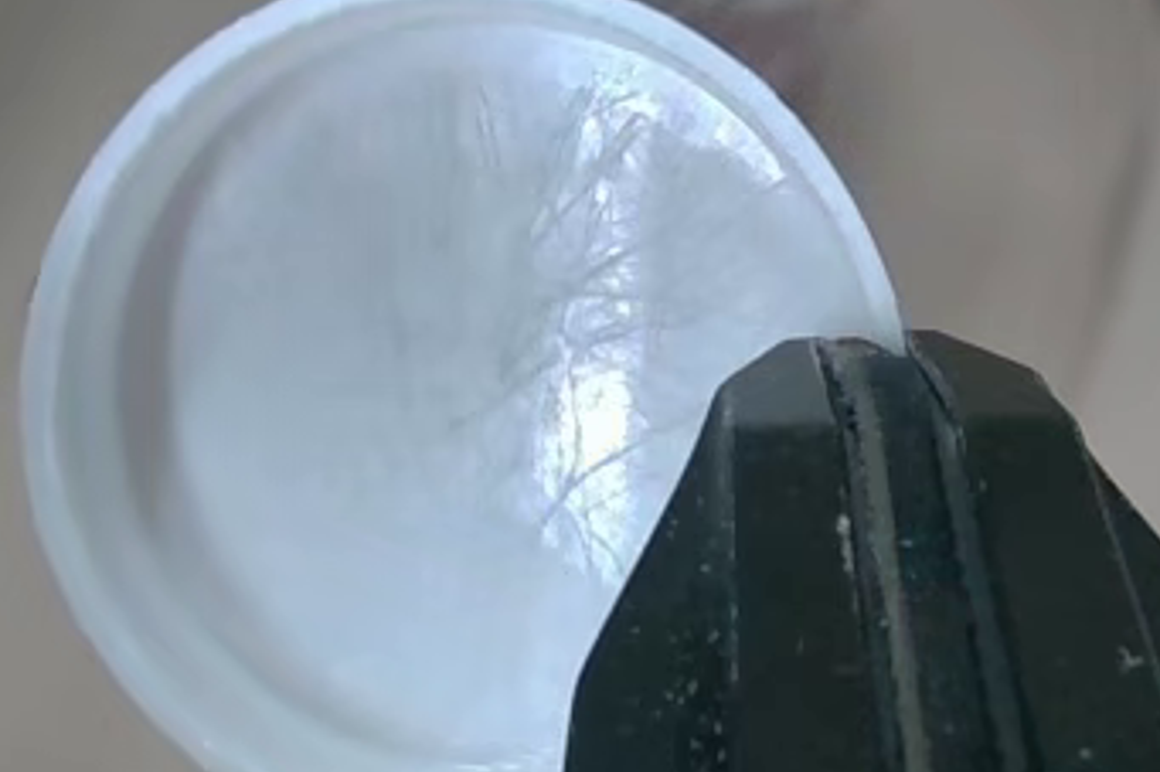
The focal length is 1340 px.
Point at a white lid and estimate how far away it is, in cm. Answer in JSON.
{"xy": [403, 290], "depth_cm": 11.2}
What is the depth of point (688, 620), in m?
0.066
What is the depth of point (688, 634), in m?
0.065
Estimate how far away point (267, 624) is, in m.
0.105
